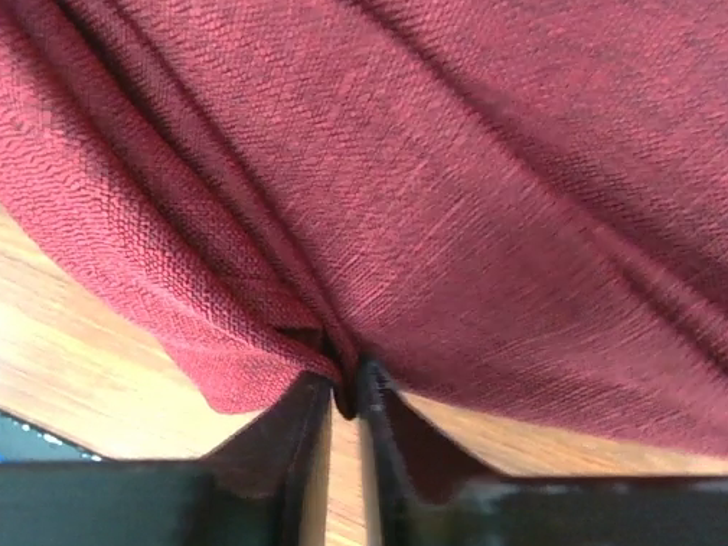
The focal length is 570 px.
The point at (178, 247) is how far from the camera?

10.8 centimetres

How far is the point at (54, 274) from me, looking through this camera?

16.9 centimetres

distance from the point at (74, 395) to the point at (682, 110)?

23.0 centimetres

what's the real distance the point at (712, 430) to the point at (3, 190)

14.8 centimetres

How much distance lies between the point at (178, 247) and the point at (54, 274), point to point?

8.4 centimetres

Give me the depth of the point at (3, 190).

11.1 centimetres

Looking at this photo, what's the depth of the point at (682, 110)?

8.2 centimetres

